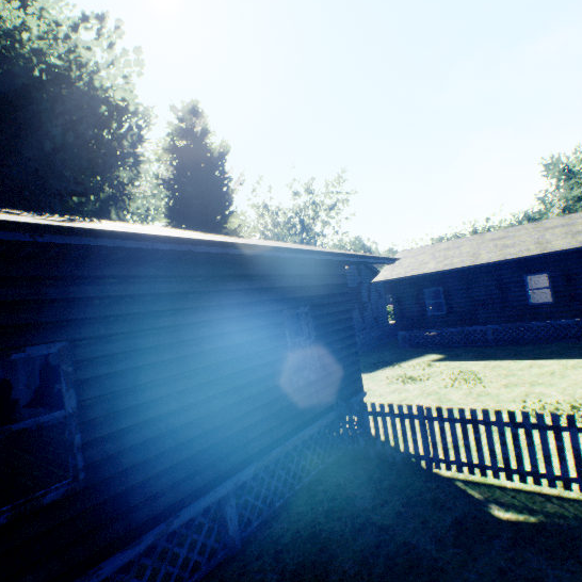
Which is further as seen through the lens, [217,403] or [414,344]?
[414,344]

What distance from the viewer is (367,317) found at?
26973mm

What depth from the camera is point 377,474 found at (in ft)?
22.7

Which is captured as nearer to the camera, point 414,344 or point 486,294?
point 486,294

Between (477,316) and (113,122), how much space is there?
22.5 metres

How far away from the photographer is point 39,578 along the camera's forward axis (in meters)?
3.22

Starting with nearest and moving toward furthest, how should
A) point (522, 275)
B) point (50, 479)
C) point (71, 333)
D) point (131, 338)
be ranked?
point (71, 333) → point (131, 338) → point (50, 479) → point (522, 275)

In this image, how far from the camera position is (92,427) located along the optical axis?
3798 mm

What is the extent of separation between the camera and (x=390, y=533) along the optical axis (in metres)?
5.17

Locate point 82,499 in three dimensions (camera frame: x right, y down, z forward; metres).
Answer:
(-2.28, 2.28, 3.62)

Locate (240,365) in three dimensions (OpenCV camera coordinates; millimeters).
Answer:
(-877, 1276, 5800)

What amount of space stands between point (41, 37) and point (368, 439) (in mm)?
18522

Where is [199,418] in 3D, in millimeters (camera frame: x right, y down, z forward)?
(-1356, 1891, 4983)

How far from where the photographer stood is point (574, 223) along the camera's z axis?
19306 millimetres

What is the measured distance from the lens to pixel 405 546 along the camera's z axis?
4876 mm

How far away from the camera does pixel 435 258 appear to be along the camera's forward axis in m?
21.9

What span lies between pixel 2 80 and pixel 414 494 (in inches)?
697

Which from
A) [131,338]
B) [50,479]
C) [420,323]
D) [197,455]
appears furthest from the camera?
[420,323]

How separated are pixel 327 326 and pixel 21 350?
6.15 m

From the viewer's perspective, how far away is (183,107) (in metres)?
18.3

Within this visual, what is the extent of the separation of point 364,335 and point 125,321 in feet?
65.5

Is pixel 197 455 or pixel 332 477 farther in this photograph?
pixel 332 477

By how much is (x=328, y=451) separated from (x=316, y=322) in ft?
10.5
